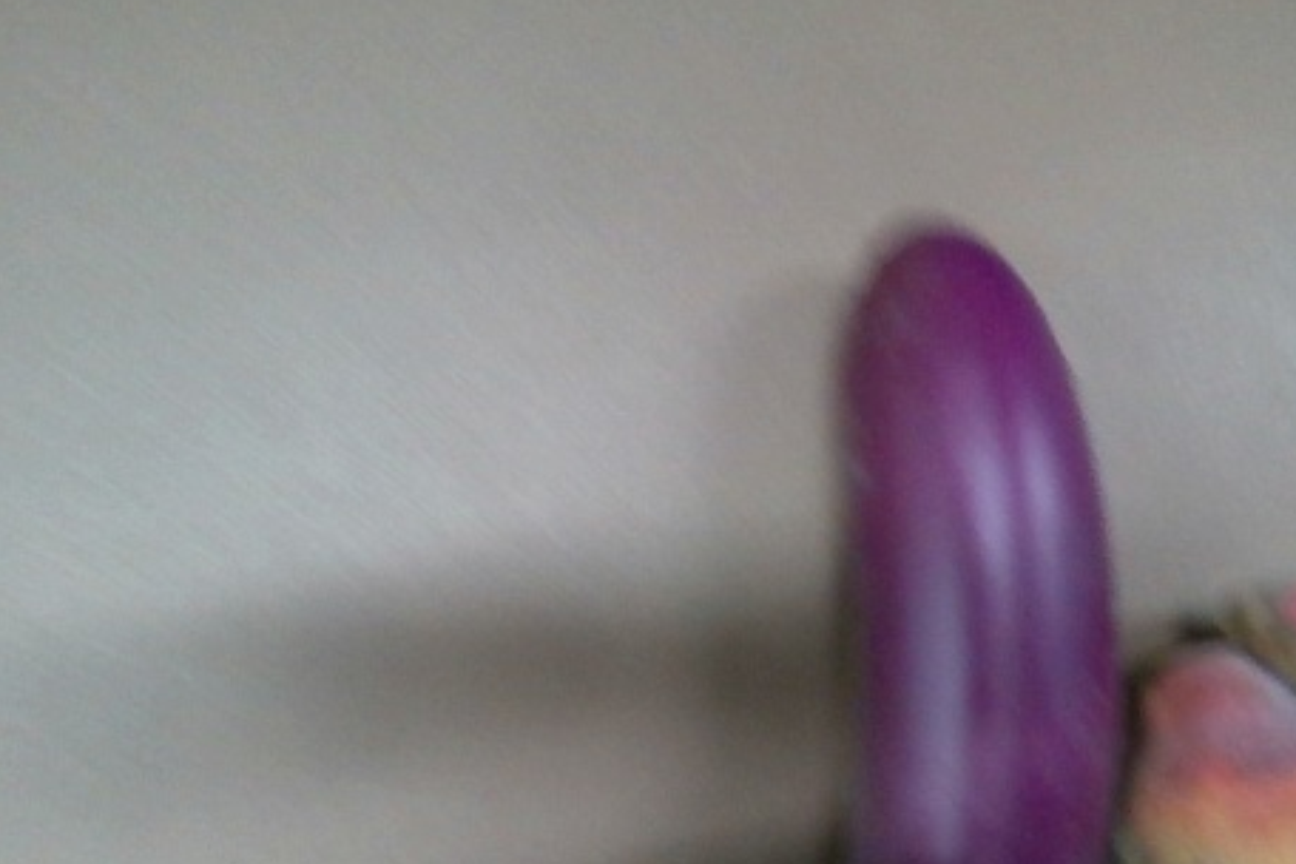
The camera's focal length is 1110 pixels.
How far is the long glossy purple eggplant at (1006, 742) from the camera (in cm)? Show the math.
Real size: about 3.7 cm
Edges: (865, 736), (1117, 748)
Apparent size = sqrt((1117 - 865)^2 + (748 - 736)^2) = 252 px
Depth = focal length * real size / apparent size = 1110 * 3.7 / 252 = 16.3 cm
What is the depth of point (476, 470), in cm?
17.7
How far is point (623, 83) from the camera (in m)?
0.183
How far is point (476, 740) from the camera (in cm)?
17.6
